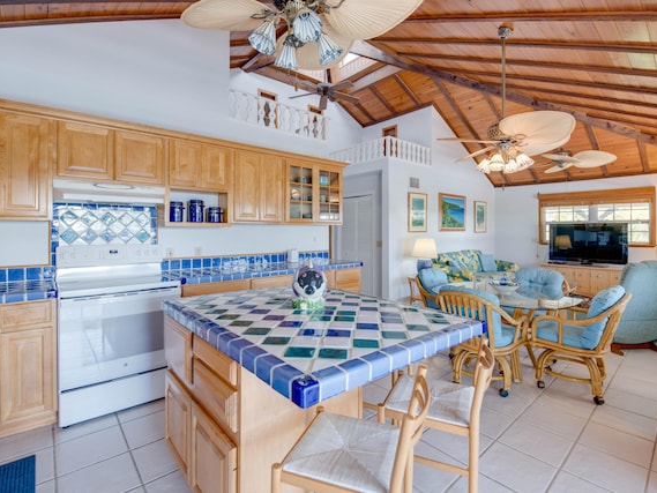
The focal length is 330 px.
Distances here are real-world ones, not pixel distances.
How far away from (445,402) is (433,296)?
6.42 feet

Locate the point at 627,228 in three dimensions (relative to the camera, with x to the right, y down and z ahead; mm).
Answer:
(5860, -362, 6397)

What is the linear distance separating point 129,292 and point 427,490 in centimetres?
238

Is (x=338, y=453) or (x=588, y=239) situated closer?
(x=338, y=453)

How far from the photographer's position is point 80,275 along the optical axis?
283 centimetres

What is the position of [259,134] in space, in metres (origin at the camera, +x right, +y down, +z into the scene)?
(-0.86, -1.39, 4.09)

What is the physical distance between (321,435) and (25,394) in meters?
2.32

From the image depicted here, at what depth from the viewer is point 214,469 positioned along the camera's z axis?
1.36 meters

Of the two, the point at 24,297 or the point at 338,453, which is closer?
the point at 338,453

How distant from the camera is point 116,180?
9.18 feet

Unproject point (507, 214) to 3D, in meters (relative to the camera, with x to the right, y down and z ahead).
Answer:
(4.58, -0.83, 8.37)

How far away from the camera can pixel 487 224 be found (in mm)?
8368

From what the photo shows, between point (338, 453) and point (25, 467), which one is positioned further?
point (25, 467)

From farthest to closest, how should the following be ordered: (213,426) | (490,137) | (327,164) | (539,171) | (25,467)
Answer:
(539,171), (327,164), (490,137), (25,467), (213,426)

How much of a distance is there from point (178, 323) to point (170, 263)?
189 cm

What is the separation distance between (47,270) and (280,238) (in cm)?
231

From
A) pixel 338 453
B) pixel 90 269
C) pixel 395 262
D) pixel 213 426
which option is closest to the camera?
pixel 338 453

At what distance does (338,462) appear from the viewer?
3.50 ft

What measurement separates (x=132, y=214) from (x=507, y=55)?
423 centimetres

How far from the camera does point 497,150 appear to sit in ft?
12.1

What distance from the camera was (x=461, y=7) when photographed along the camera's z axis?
9.69ft

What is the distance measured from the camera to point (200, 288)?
9.72 feet

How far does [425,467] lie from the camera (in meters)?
1.93
